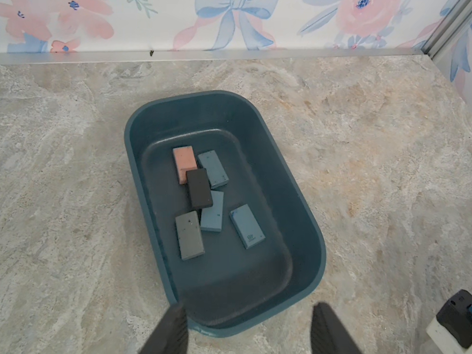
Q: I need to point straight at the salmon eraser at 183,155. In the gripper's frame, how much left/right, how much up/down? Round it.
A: Shift 8cm left and 11cm down.
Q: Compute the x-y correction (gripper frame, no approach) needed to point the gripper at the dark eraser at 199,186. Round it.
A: Shift 6cm left and 13cm down.
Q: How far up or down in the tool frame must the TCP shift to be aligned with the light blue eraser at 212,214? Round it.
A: You'd move 15cm down.
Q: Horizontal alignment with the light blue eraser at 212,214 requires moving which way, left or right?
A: The light blue eraser at 212,214? left.
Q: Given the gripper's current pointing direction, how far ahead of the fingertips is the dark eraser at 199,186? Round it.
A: Roughly 24cm ahead of the tips.
